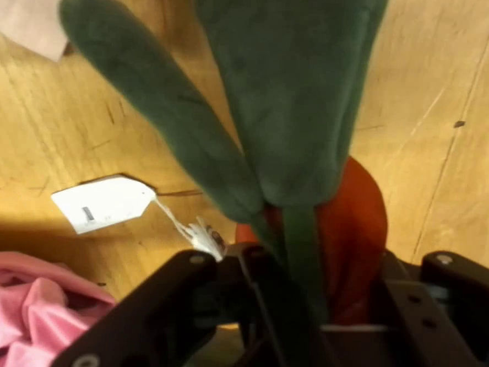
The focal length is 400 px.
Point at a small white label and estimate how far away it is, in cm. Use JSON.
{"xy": [101, 203], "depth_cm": 22.9}
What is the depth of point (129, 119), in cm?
19.8
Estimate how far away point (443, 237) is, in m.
0.30
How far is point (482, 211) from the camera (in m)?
0.29
